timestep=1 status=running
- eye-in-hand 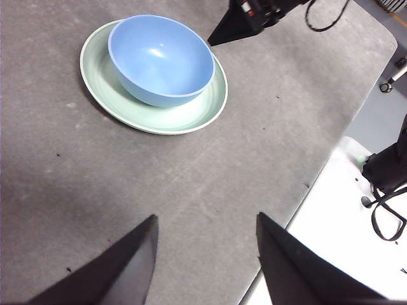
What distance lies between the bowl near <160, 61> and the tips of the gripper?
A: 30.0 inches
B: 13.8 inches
B: 13.8 inches
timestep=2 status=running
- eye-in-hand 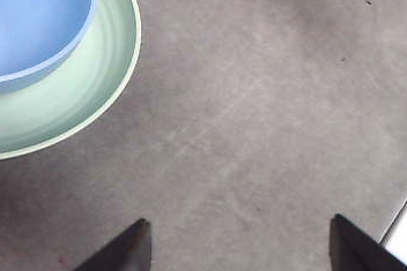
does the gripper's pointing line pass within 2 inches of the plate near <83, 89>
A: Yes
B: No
B: No
